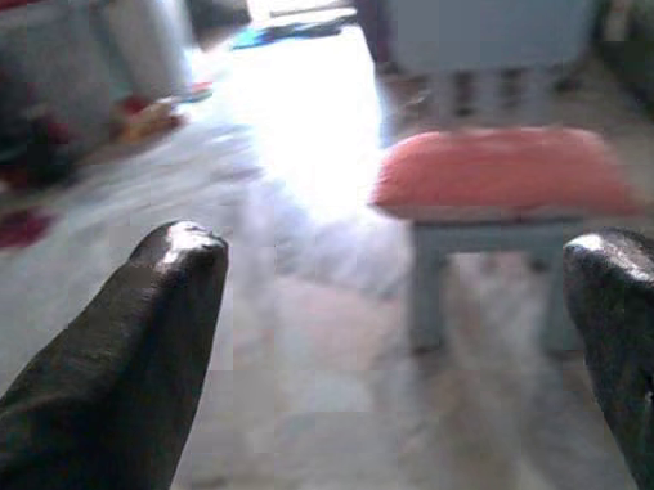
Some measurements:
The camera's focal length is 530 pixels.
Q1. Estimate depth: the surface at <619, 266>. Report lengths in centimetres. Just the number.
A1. 8.1

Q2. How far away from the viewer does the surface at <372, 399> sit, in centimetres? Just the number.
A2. 97.1

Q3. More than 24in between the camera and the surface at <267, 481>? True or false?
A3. true

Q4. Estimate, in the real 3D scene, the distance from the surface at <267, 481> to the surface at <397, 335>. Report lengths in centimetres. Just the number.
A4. 37.0

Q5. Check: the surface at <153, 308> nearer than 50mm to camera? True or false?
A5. false

